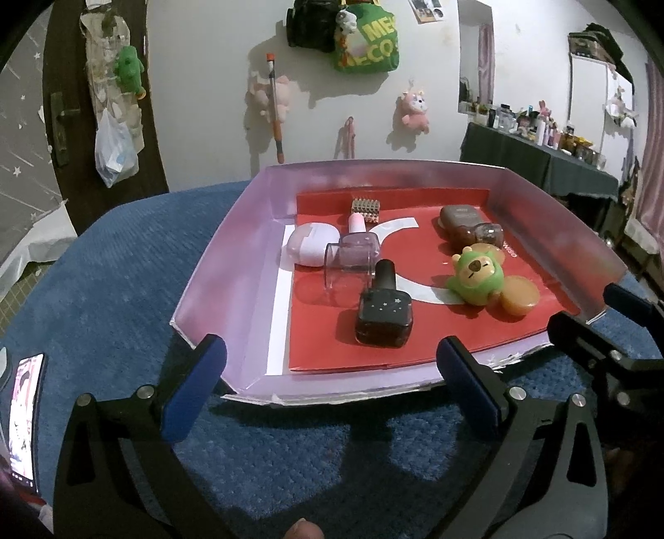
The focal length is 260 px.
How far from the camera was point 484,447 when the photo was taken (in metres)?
0.10

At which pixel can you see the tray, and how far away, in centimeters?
[216,265], 13.9 centimeters

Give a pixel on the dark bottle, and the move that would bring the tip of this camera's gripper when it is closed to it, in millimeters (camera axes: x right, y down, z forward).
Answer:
(384, 311), offset (33, -7, 20)

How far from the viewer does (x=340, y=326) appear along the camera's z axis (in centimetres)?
17.2

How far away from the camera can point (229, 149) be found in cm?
120.4

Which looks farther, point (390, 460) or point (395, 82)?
point (395, 82)

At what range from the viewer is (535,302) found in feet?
0.49

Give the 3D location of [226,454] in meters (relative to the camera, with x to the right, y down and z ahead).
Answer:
(-0.055, 0.102, 0.102)

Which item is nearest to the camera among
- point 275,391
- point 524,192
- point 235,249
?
point 275,391

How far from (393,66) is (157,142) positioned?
4.262 feet

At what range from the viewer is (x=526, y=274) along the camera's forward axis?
19.9 cm

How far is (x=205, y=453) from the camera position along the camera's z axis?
0.10 meters

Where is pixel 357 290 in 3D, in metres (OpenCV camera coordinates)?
(0.021, 0.020, 0.199)

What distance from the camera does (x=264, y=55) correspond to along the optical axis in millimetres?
919

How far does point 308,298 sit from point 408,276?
0.285 feet

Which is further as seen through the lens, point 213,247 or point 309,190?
point 309,190

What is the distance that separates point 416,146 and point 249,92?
97.9 cm

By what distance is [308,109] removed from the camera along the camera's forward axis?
3.742 ft

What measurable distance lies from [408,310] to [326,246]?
0.292 ft
